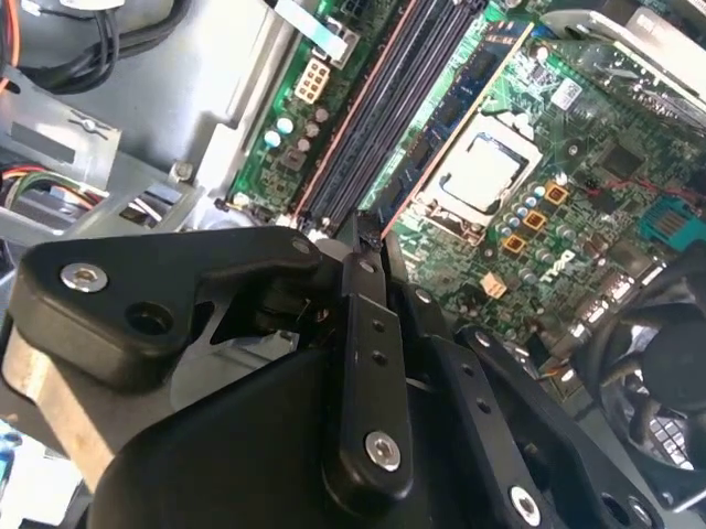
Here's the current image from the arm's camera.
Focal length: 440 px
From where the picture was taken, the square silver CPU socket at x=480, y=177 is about 246 millimetres away.
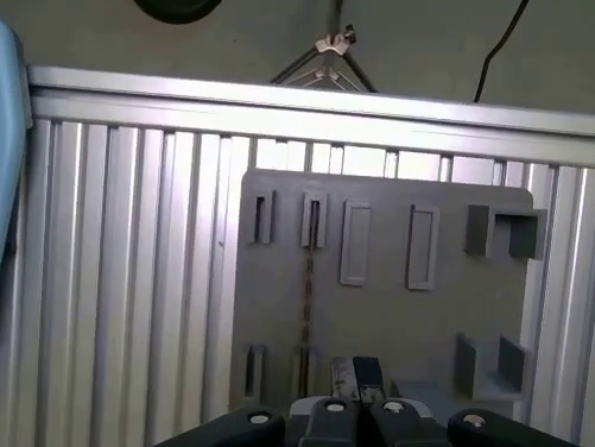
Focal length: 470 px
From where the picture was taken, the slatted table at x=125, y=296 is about 340 millimetres away.
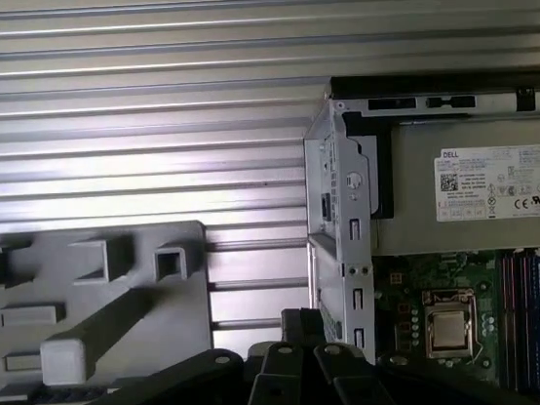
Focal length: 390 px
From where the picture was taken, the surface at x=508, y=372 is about 368 millimetres away.
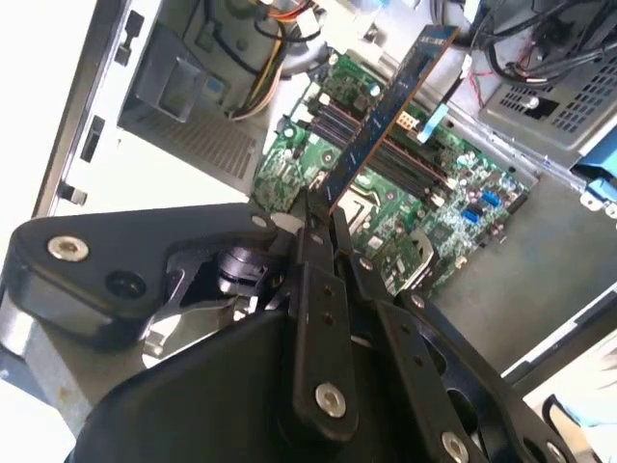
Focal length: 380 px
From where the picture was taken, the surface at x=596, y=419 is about 930 millimetres away.
